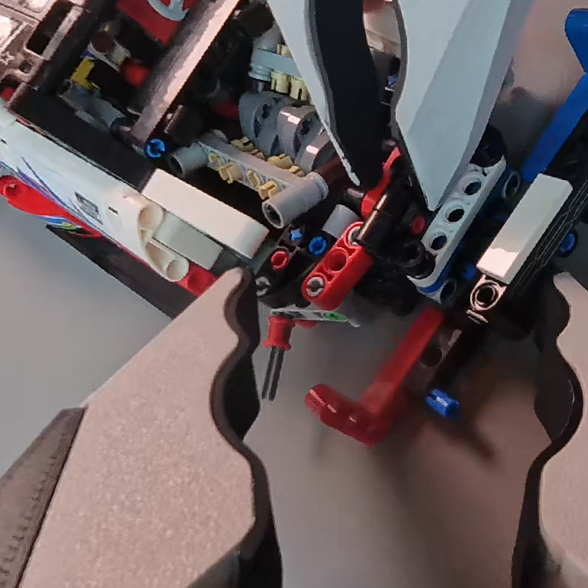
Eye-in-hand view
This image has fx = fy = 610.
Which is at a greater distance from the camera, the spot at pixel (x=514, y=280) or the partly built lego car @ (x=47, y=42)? The partly built lego car @ (x=47, y=42)
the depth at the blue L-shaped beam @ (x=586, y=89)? Approximately 149 mm
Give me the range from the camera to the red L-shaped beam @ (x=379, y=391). Approximately 148 mm
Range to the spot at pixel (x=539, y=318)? Approximately 125 mm
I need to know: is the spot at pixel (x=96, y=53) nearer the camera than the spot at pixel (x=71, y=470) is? No
